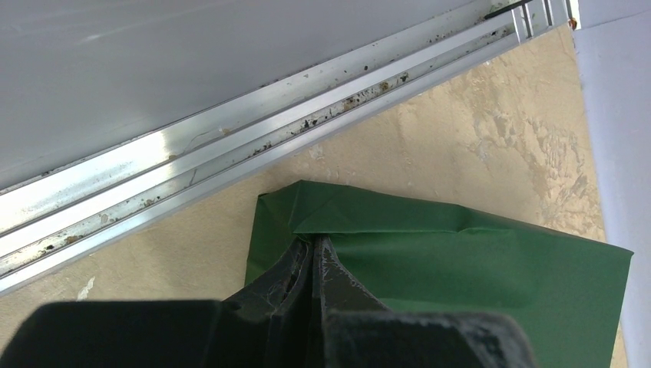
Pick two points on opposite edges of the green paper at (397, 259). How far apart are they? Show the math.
Physical size ~ 24.1 cm
Edges: (254, 222), (618, 317)
Apparent size = sqrt((618 - 254)**2 + (317 - 222)**2) = 376 px
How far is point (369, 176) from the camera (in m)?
0.228
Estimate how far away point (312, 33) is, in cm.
24.9
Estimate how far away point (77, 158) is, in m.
0.203
